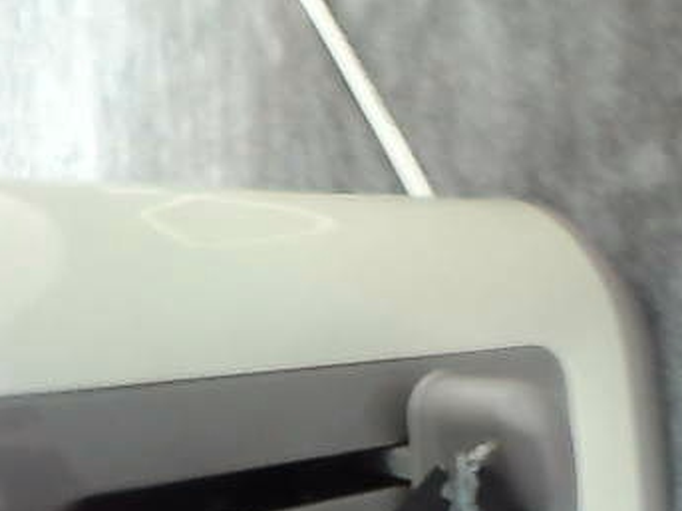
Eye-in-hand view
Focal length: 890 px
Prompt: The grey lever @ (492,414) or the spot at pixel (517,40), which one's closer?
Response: the grey lever @ (492,414)

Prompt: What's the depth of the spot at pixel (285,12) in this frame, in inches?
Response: approximately 14.5 inches

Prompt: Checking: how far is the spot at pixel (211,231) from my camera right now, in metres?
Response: approximately 0.156 metres

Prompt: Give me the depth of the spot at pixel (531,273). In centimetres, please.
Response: approximately 18.5 centimetres

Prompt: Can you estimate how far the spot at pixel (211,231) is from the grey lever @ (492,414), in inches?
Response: approximately 2.2 inches

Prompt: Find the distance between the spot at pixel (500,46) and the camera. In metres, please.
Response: approximately 0.260 metres

